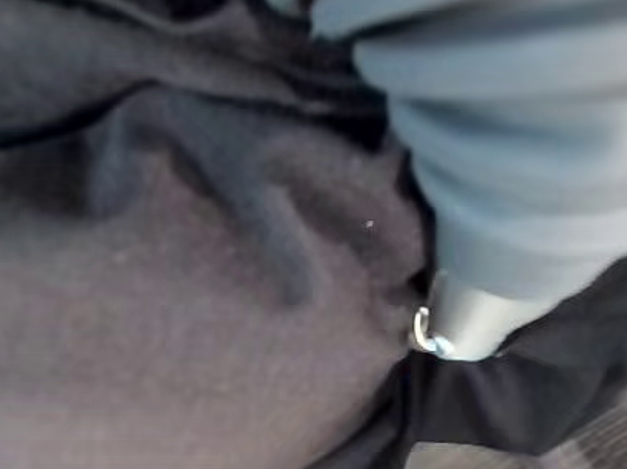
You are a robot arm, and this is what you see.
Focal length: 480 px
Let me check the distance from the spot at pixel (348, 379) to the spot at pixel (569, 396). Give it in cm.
Around 6.4 cm, point to point.
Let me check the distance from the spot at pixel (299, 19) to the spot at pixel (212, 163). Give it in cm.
Around 2.6 cm, point to point.
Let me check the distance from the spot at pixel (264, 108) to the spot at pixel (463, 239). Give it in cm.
Around 4.0 cm, point to point.
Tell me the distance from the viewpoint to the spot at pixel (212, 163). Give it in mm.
86 mm, roughly.
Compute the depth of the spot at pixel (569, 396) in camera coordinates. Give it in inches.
About 4.8 in from the camera.
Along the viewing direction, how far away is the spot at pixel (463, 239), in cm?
About 8.1 cm from the camera.
